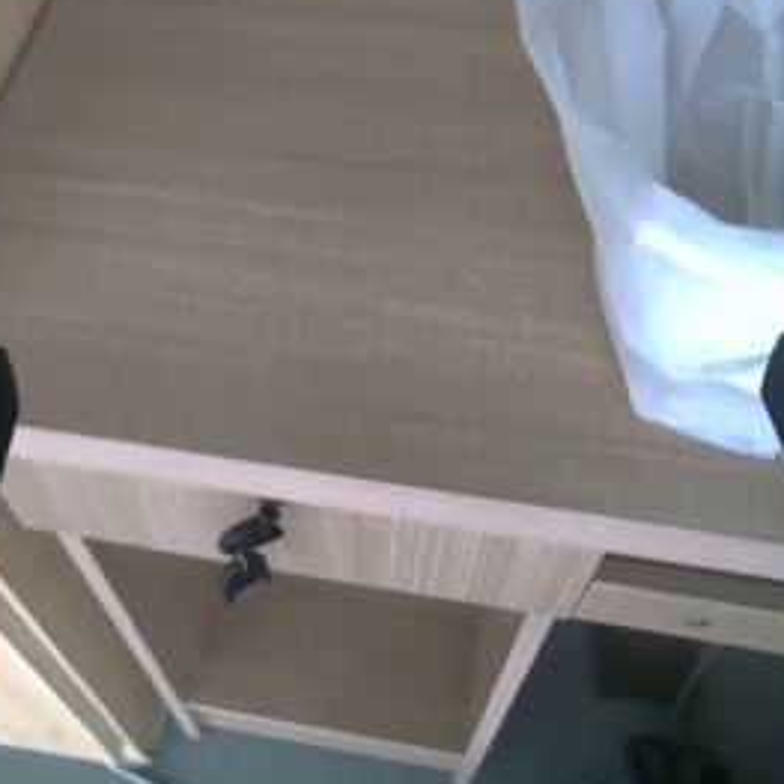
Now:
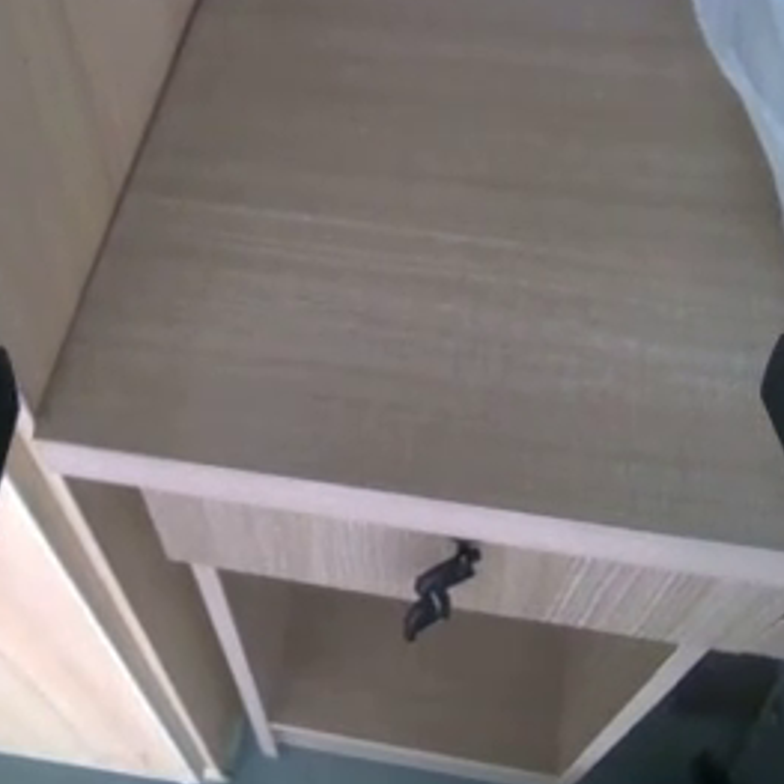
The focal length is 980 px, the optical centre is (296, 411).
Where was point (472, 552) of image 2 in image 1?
[271, 511]
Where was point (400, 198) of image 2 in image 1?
[225, 171]
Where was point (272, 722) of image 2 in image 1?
[186, 702]
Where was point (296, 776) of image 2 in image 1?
[219, 757]
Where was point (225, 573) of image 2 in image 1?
[90, 543]
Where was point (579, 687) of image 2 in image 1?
[480, 666]
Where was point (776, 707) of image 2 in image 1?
[696, 690]
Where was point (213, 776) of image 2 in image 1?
[133, 756]
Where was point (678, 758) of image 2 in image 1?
[597, 742]
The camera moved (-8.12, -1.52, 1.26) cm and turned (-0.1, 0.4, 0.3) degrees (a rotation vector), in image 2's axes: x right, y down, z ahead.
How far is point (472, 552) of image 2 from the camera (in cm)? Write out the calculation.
In image 1: (271, 511)
Lens distortion: small
Without the rotation = (271, 511) rotated by (0.1, -0.4, -0.3) degrees = (265, 509)
Disparity in x = 265 - 472 = -207 px
Pixels from centre = 265 - 296 = -31 px
Depth = (focal length · move right - pixels from centre · move ahead) / disparity = (980 · (-8.12) - (-31) · 1.26) / (-207) = (-7957.6 - (-39.06)) / (-207) = -7918.54 / (-207) = 38.3 cm
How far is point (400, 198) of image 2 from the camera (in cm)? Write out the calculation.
In image 1: (225, 171)
Lens distortion: small
Without the rotation = (225, 171) rotated by (0.1, -0.4, -0.3) degrees = (217, 169)
Disparity in x = 217 - 400 = -183 px
Pixels from centre = 217 - 296 = -79 px
Depth = (focal length · move right - pixels from centre · move ahead) / disparity = (980 · (-8.12) - (-79) · 1.26) / (-183) = (-7957.6 - (-99.54)) / (-183) = -7858.06 / (-183) = 42.9 cm
